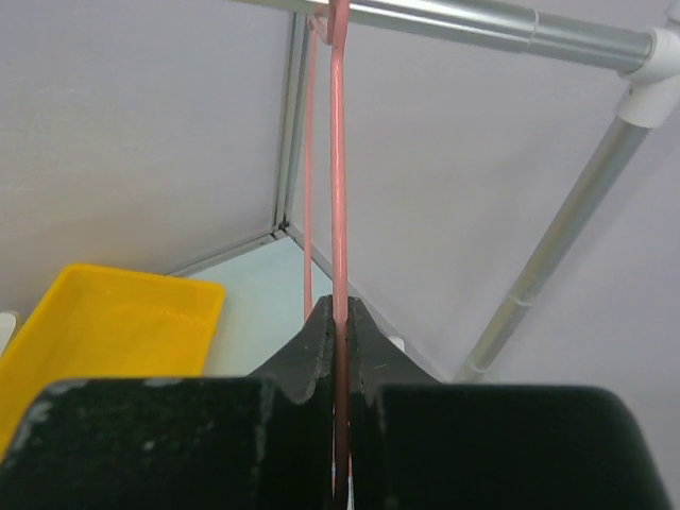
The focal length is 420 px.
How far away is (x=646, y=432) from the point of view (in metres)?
0.466

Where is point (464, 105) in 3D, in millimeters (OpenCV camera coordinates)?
(144, -183, 498)

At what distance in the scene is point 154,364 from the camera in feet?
2.015

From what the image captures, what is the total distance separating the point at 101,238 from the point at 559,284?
2.184 ft

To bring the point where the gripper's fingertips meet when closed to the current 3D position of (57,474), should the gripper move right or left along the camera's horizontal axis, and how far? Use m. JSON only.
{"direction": "left", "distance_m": 0.020}

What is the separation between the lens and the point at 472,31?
0.191 m

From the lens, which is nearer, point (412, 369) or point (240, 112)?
point (412, 369)

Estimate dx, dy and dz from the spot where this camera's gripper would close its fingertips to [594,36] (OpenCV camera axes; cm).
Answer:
(11.7, -12.0, 4.2)

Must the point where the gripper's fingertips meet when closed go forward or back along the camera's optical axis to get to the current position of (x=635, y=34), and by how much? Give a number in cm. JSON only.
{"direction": "forward", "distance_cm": 4.5}

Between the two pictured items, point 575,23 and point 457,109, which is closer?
point 575,23

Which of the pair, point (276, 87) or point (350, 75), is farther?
point (276, 87)

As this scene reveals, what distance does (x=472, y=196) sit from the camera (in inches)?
21.03

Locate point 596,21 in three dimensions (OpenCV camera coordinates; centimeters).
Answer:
(23.2, -21.7, 37.8)

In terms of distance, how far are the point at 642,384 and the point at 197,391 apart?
55.4 centimetres

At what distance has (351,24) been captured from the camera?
0.587 m

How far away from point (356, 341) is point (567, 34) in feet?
0.604

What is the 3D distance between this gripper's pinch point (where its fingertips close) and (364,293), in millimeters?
639

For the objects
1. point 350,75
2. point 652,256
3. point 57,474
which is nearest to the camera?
point 57,474

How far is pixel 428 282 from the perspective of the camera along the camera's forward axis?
64.9cm

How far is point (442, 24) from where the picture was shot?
18.9 centimetres

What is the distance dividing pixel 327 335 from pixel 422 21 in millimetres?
156

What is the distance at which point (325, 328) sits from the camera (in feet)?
0.360

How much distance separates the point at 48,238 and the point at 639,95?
0.703m

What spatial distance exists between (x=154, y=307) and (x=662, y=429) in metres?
0.704

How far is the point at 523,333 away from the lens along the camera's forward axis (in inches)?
21.61

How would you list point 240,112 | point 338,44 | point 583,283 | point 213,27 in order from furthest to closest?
point 240,112 → point 213,27 → point 583,283 → point 338,44

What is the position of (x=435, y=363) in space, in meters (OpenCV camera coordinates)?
(0.153, 0.180, 0.706)
